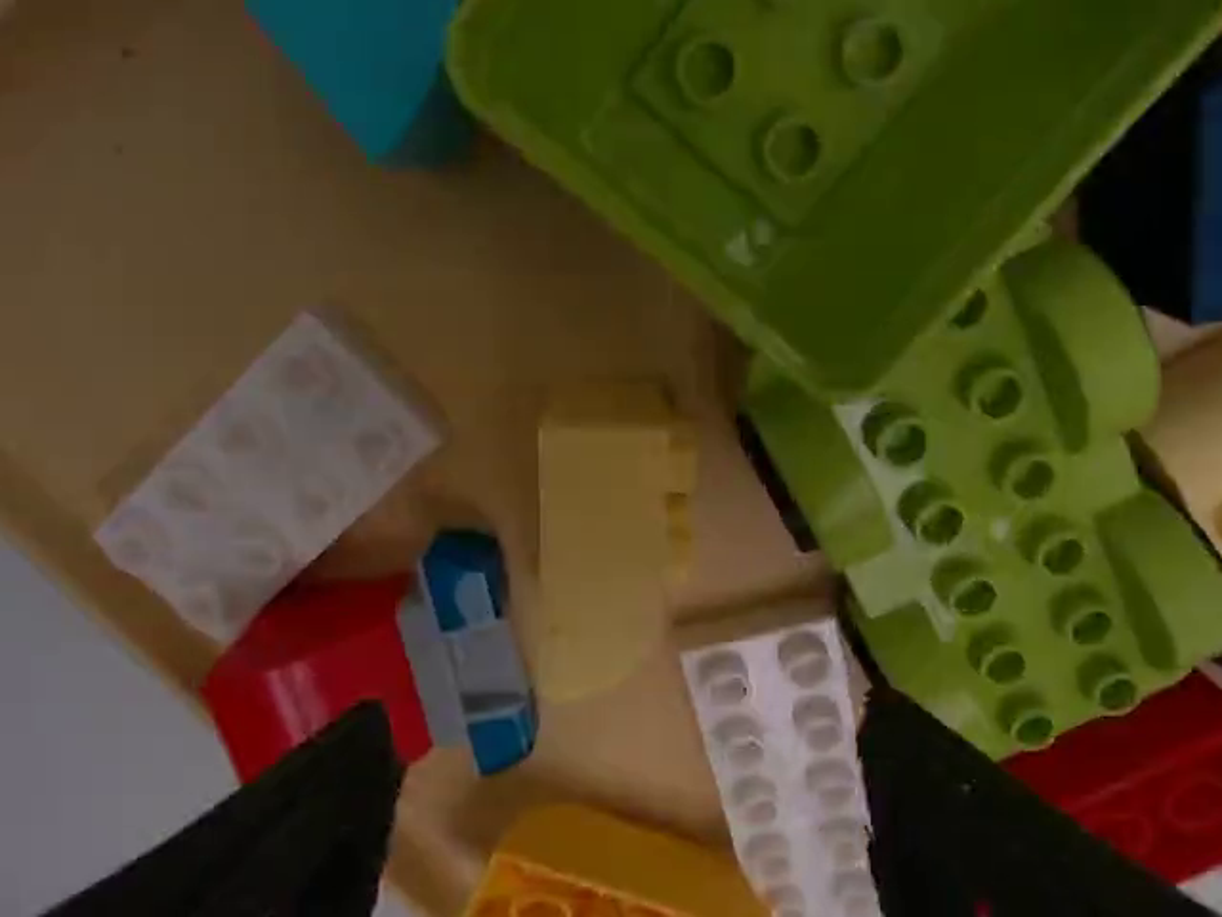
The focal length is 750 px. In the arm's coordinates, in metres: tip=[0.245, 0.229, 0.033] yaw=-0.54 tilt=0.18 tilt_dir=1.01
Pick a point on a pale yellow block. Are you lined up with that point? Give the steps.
Pale yellow block: at (600, 547)
Spot straight below the gripper: (629, 628)
Error right in the picture ~ -0.004 m
Error up in the picture ~ 0.015 m
Picture right, in the arm's axes = (cos(yaw), sin(yaw)) = (cos(-0.54), sin(-0.54)) = (0.858, -0.514)
Picture up, in the arm's axes = (-sin(yaw), cos(yaw)) = (0.514, 0.858)
Move = error right * picture right + error up * picture up = -0.004 * (0.858, -0.514) + 0.015 * (0.514, 0.858) = (0.004, 0.015) m
Target = tip + move = (0.245, 0.229) + (0.004, 0.015) = (0.249, 0.244) m
Length of the move = sqrt(0.004**2 + 0.015**2) = 0.016 m
Lined up (within 0.02 m)? 0.016 < 0.02, so yes
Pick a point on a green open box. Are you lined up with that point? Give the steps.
Green open box: at (785, 174)
Spot straight below the gripper: (629, 628)
Error right in the picture ~ 0.023 m
Error up in the picture ~ 0.070 m
Picture right, in the arm's axes = (cos(yaw), sin(yaw)) = (cos(-0.54), sin(-0.54)) = (0.858, -0.514)
Picture up, in the arm's axes = (-sin(yaw), cos(yaw)) = (0.514, 0.858)
Move = error right * picture right + error up * picture up = 0.023 * (0.858, -0.514) + 0.070 * (0.514, 0.858) = (0.056, 0.048) m
Target = tip + move = (0.245, 0.229) + (0.056, 0.048) = (0.301, 0.277) m
Length of the move = sqrt(0.056**2 + 0.048**2) = 0.074 m
Lined up (within 0.02 m)? 0.074 >= 0.02, so no
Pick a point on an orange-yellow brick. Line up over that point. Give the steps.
Orange-yellow brick: at (573, 883)
Spot straight below the gripper: (629, 628)
Error right in the picture ~ -0.012 m
Error up in the picture ~ -0.066 m
Picture right, in the arm's axes = (cos(yaw), sin(yaw)) = (cos(-0.54), sin(-0.54)) = (0.858, -0.514)
Picture up, in the arm's axes = (-sin(yaw), cos(yaw)) = (0.514, 0.858)
Move = error right * picture right + error up * picture up = -0.012 * (0.858, -0.514) + (-0.066) * (0.514, 0.858) = (-0.044, -0.050) m
Target = tip + move = (0.245, 0.229) + (-0.044, -0.050) = (0.201, 0.179) m
Length of the move = sqrt((-0.044)**2 + (-0.050)**2) = 0.067 m
Lined up already (within 0.02 m)? 0.067 >= 0.02, so no
